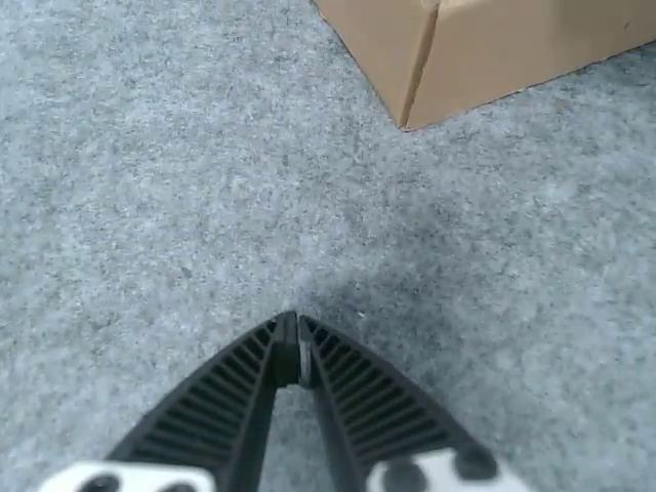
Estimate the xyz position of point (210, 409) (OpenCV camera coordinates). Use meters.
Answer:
(-0.023, 0.032, 0.092)

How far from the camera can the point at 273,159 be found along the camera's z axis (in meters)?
0.20

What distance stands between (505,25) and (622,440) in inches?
6.20

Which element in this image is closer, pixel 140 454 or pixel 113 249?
pixel 140 454

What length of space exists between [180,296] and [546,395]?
139 mm

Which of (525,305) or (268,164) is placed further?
(268,164)

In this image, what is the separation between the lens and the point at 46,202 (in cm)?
18.8

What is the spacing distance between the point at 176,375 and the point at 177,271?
40 millimetres

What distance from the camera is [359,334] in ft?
0.57

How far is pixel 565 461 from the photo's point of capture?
15.9 cm

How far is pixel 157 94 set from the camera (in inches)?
8.47

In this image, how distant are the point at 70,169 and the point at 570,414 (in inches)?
8.55

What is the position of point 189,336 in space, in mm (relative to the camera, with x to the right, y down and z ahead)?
(-50, 33, 170)

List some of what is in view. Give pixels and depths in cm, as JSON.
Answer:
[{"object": "grey carpet", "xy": [154, 154], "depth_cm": 20.1}]

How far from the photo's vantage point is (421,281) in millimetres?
183

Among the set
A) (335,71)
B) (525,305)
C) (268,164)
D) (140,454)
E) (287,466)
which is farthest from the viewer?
(335,71)

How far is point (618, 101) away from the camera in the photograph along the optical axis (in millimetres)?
228

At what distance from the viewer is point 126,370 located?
0.537 ft
